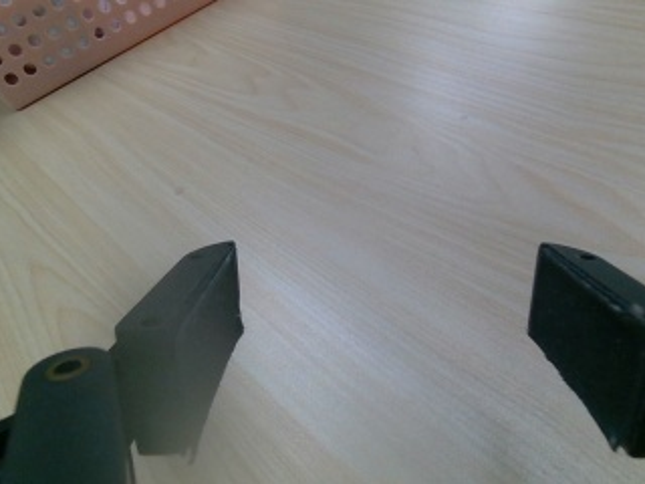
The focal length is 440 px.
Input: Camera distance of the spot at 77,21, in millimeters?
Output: Roughly 352 mm.
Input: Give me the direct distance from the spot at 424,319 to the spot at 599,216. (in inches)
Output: Roughly 3.5 in.
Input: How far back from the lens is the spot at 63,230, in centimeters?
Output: Roughly 24.6 cm.
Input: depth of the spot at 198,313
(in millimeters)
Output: Roughly 78 mm.
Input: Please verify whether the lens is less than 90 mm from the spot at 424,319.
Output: No.
